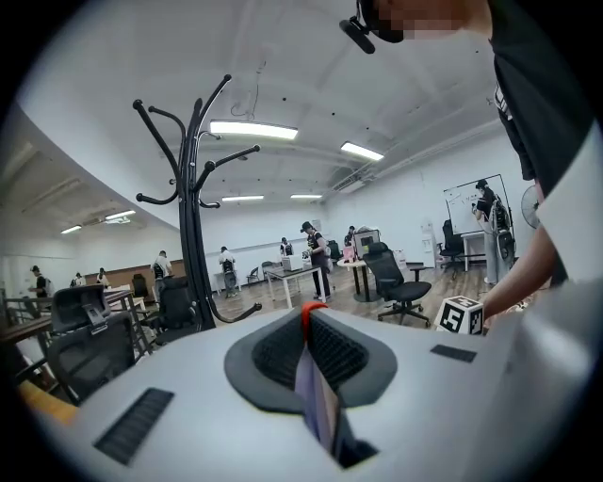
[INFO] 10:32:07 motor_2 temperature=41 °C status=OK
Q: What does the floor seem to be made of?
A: The floor seems to be made of wood or wood-look planks.
Q: Estimate the distance from the camera to the black coat rack located at x=194, y=217. [m] Answer in JSON.
A: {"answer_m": 0.30}
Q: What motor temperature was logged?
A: The logged motor temperature was 41 °C.
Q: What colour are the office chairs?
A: Black
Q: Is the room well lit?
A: Yes, the room is brightly lit by ceiling lights.
